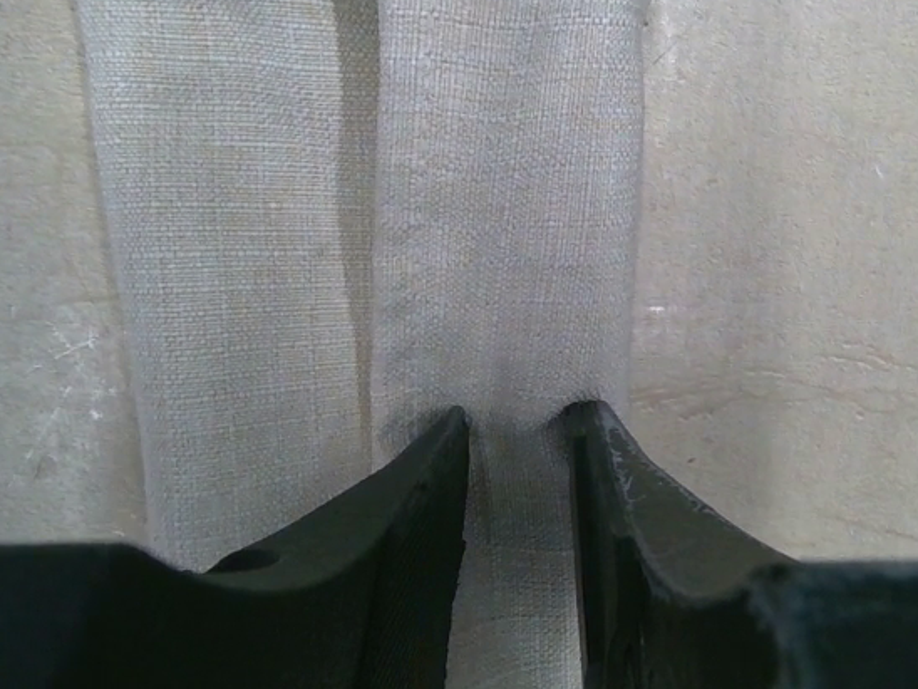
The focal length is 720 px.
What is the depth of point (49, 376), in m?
0.135
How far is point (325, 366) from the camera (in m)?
0.145
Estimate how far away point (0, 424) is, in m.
0.135
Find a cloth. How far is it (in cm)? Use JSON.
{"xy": [361, 54], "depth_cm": 13.9}
